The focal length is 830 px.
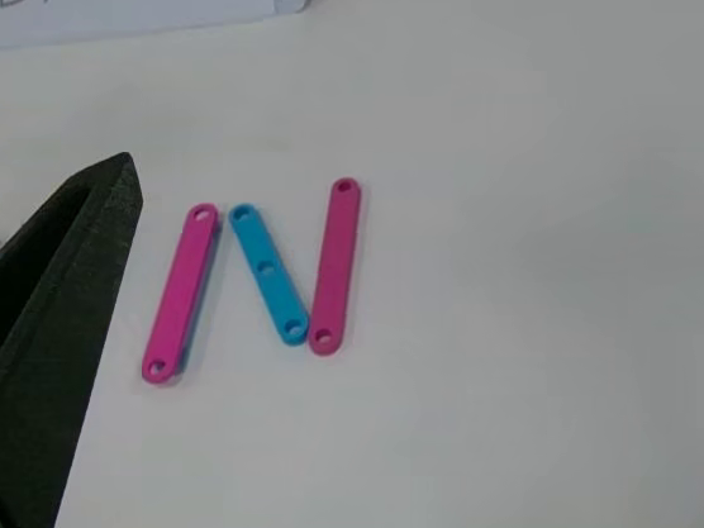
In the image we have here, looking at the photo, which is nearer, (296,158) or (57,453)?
(57,453)

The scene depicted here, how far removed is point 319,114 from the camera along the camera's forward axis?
22.84 inches

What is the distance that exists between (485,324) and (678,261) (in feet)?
0.35

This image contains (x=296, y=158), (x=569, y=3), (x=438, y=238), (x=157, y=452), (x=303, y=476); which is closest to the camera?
(x=303, y=476)

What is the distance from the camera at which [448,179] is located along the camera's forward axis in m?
0.51

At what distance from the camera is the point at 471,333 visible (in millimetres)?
432

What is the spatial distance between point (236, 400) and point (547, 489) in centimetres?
16.6

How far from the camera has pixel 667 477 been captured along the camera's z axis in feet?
1.18

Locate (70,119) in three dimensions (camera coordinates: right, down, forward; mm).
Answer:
(-218, -112, 644)

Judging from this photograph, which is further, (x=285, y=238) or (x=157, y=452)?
(x=285, y=238)

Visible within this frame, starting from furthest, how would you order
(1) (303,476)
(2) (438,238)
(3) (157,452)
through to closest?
(2) (438,238) > (3) (157,452) > (1) (303,476)

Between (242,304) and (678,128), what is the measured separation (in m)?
0.28

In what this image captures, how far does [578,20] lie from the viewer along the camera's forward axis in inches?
23.05

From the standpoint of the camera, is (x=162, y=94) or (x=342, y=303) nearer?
(x=342, y=303)

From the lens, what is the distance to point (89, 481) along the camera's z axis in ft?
1.41

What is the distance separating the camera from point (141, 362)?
47.2 cm

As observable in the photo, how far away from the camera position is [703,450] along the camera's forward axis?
36.3 cm

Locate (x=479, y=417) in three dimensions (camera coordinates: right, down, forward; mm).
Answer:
(62, 73, 399)

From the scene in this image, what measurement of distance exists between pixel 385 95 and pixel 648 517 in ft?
1.11

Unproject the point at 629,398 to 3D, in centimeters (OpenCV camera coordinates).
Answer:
(13.1, 6.3, 38.8)

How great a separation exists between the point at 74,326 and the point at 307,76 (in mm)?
531

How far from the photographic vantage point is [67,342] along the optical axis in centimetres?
10.1

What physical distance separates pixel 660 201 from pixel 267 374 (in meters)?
0.24
